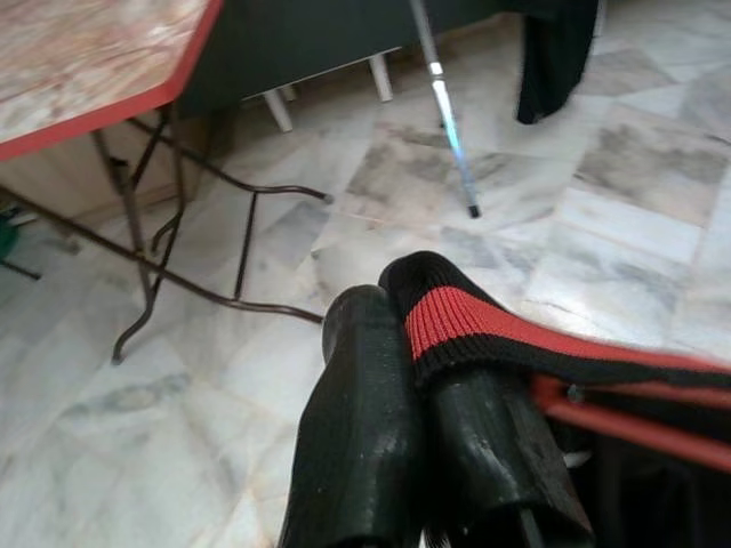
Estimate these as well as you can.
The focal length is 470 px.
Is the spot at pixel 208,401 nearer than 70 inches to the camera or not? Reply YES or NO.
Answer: YES
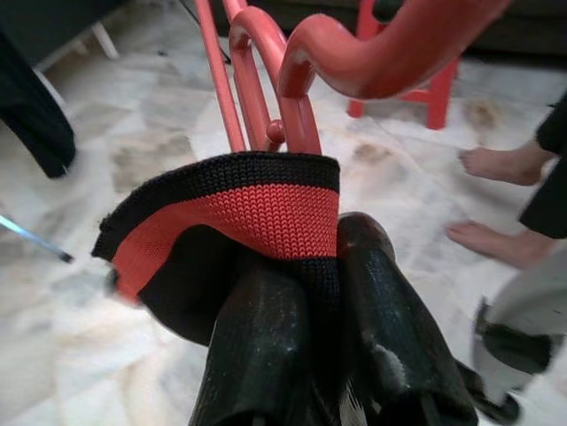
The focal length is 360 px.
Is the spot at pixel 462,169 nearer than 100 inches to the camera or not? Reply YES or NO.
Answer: YES
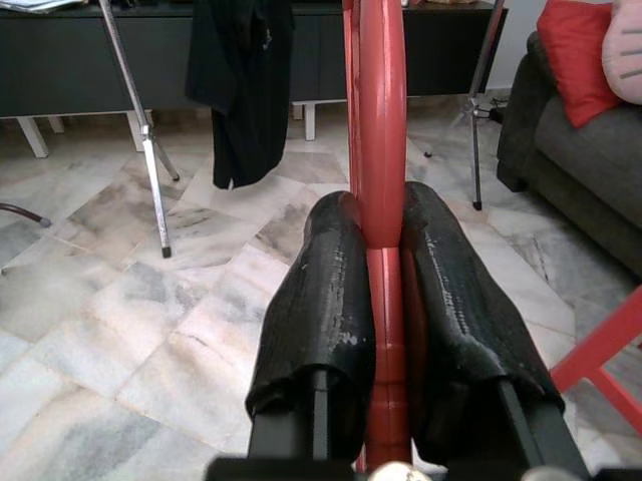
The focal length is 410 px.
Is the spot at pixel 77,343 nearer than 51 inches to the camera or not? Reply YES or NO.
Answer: YES
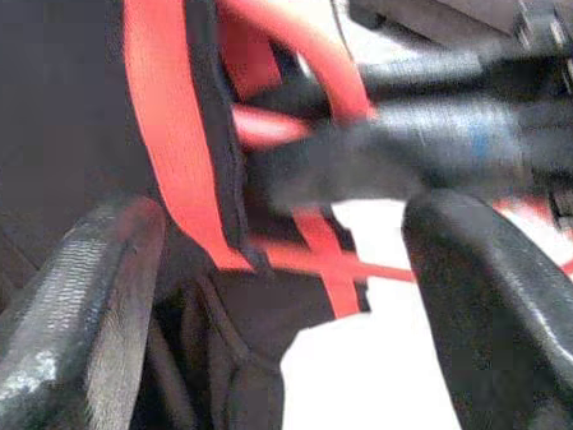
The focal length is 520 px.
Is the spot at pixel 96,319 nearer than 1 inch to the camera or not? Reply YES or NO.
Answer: NO
